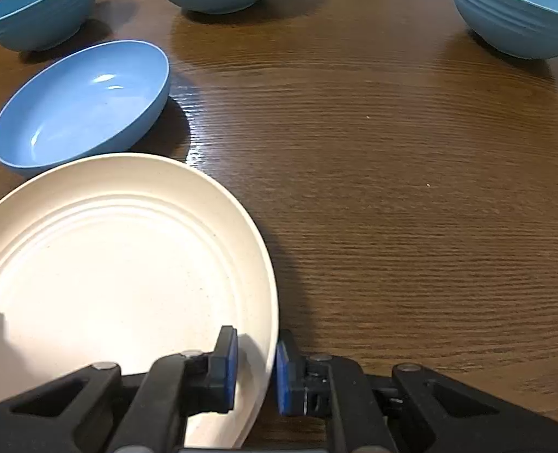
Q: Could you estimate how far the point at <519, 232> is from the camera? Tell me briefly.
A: Depth: 20.3 cm.
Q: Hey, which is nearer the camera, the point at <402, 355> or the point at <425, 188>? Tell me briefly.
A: the point at <402, 355>
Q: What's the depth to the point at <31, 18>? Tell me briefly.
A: 31.6 cm from the camera.
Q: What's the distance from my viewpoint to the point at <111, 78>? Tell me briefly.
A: It's roughly 29.9 cm from the lens.
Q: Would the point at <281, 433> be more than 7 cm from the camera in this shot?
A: yes
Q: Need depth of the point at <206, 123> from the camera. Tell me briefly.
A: Roughly 26.8 cm.
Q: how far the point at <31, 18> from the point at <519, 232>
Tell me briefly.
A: Just about 45.7 cm.
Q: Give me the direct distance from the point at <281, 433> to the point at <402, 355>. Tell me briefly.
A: Estimated: 6.4 cm.
